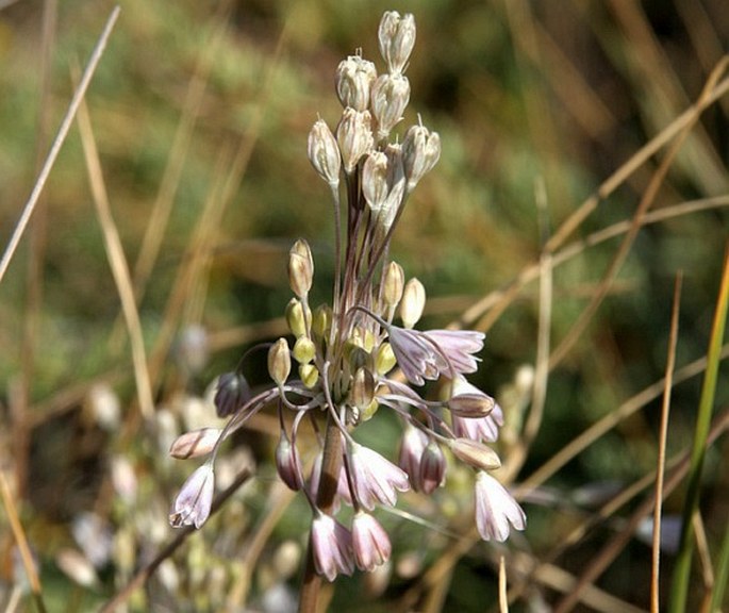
Query: The clump of buds at x=366, y=344 — depth? (Unit: inches)
Result: 6.5
Query: I wonder if the dried grass blade at x=116, y=263 is further away from the camera than the plant stem at x=325, y=507. (yes/no)
Result: Yes
Query: Range to the unopened flower bud at x=393, y=185? (Unit: inches)
Result: 6.3
Query: Tell me the distance between the camera and the surface at x=198, y=507. (Unit: inches)
Result: 6.3
Query: Tell me the distance from the viewpoint to the surface at x=428, y=142. (Unit: inches)
Result: 6.2
Query: Please compute the straight-line distance between the unopened flower bud at x=393, y=185 and the plant stem at x=325, y=507. (Unit: inches)
Result: 1.3
Query: What's the depth to the surface at x=448, y=447? (Unit: inches)
Result: 6.5
